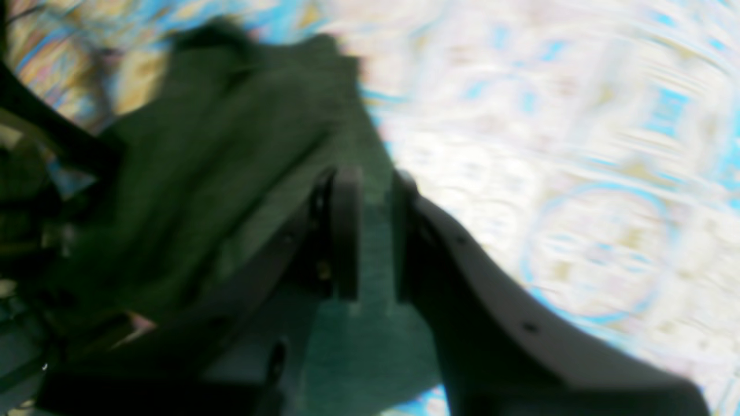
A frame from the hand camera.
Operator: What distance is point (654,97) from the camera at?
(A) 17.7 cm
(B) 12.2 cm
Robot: A
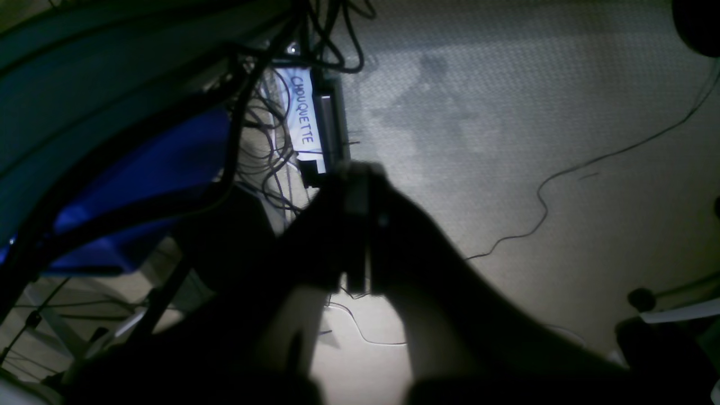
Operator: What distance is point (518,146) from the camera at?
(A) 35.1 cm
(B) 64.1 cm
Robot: B
